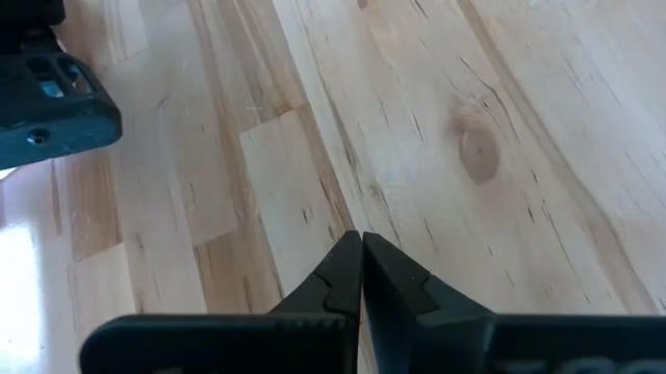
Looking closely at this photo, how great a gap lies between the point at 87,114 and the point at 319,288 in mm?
178

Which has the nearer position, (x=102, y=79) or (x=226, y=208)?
(x=226, y=208)

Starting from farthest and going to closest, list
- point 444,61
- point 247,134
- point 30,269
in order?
point 30,269 > point 247,134 > point 444,61

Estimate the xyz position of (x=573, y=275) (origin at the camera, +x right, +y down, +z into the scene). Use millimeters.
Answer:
(95, 34, 133)

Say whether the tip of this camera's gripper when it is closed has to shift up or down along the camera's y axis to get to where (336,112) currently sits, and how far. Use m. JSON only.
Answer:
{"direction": "up", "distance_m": 0.059}

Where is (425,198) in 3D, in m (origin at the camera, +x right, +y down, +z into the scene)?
(0.041, 0.004, 0.153)

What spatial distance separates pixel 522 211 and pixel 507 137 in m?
0.03

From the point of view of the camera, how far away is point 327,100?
0.575 feet

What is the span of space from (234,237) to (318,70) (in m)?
0.10

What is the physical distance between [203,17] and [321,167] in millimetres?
128

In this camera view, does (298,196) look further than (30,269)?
No

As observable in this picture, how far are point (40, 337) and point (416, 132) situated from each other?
244 mm

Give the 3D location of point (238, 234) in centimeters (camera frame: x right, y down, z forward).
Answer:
(-5.0, 2.3, 17.5)

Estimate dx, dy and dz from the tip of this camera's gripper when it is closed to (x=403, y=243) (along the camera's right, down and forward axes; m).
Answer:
(0.021, 0.005, 0.043)

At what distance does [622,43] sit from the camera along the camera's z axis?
14.3 centimetres

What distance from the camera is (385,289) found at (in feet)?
0.25

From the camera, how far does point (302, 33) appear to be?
187mm

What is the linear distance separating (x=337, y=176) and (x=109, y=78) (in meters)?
0.17

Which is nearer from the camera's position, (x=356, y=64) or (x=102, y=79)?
(x=356, y=64)

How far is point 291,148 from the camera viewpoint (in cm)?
17.6

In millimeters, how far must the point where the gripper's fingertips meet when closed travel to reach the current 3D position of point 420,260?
50

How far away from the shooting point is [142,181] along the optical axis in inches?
7.76

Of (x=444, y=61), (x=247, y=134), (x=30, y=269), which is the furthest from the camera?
(x=30, y=269)

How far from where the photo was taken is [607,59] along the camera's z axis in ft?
0.47

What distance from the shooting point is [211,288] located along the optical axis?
0.569 ft

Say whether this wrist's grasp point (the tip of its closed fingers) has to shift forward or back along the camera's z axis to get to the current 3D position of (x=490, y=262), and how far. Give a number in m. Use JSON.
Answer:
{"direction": "forward", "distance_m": 0.032}

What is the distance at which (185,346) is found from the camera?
0.03 metres
